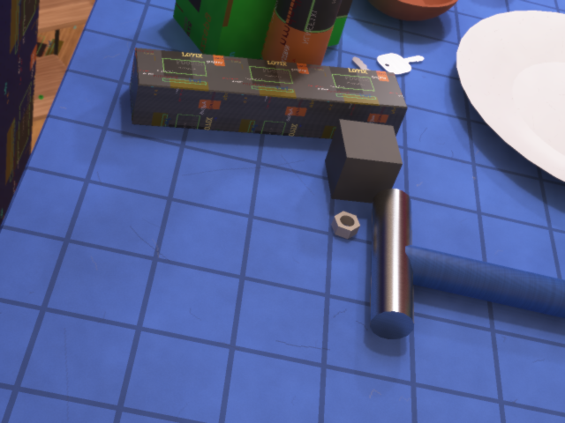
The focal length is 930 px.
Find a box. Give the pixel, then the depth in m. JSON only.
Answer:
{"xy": [258, 94], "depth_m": 0.657}

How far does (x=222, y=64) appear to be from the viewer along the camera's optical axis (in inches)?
26.45

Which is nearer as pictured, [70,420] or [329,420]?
[70,420]

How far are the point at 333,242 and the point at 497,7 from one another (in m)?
0.40

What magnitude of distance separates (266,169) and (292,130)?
0.149ft

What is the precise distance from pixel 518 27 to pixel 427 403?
43.6cm

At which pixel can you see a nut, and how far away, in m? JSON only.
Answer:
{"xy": [345, 220], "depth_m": 0.635}

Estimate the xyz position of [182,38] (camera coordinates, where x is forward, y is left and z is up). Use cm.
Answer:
(74.7, 8.1, 13.9)

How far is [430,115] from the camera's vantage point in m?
0.75

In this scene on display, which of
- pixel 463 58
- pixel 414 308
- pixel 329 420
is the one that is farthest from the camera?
pixel 463 58

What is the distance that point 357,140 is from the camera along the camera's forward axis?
0.64 metres

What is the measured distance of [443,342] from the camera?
1.910 feet

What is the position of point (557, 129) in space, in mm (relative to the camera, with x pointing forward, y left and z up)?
(772, -228, 69)

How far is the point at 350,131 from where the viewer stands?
646 millimetres

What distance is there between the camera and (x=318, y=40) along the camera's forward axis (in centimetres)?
69.7

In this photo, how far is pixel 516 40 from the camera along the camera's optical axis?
0.84 meters

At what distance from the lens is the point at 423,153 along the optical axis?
713mm

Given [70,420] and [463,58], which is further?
[463,58]

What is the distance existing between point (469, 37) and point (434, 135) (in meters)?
0.13
